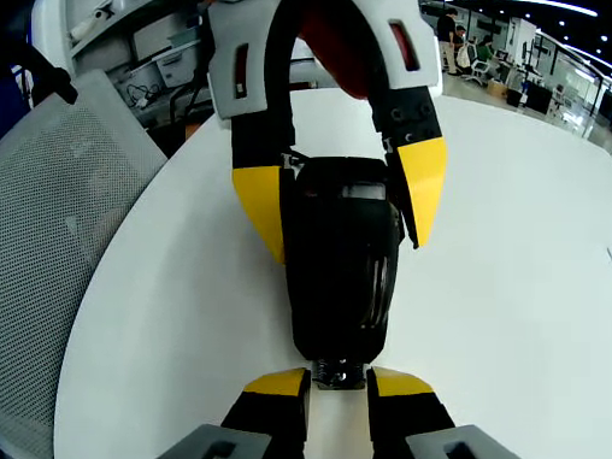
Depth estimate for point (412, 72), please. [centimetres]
8.0 cm
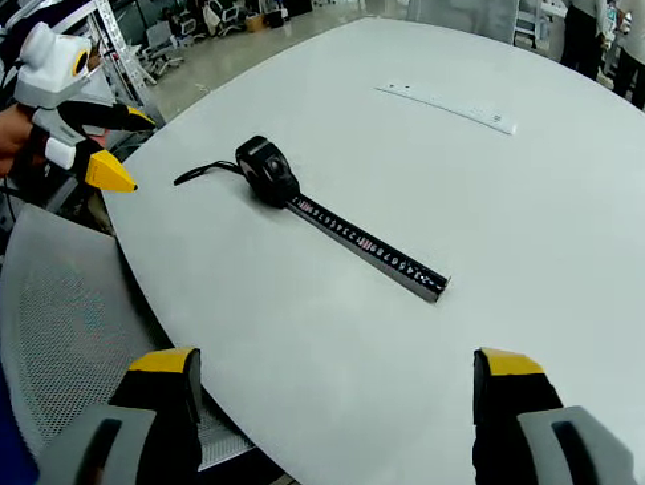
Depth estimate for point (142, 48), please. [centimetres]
344.4 cm
